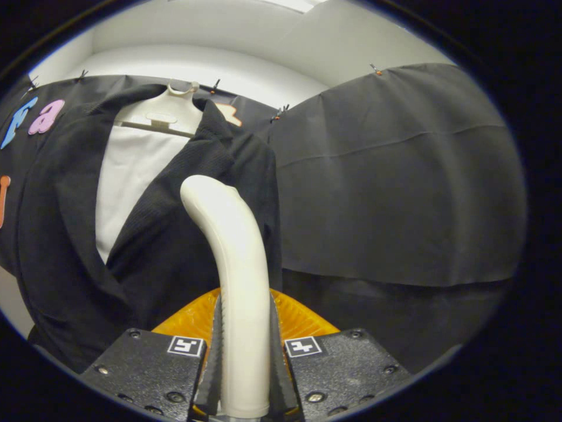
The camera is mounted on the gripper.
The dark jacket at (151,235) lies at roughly 6 inches from the camera.
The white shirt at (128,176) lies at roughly 7 inches from the camera.
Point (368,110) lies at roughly 17 inches from the camera.
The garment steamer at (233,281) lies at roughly 4 inches from the camera.
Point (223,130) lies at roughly 10 inches from the camera.
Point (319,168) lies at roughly 22 inches from the camera.
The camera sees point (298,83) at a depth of 50 inches.
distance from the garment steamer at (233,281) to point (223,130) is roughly 10 inches
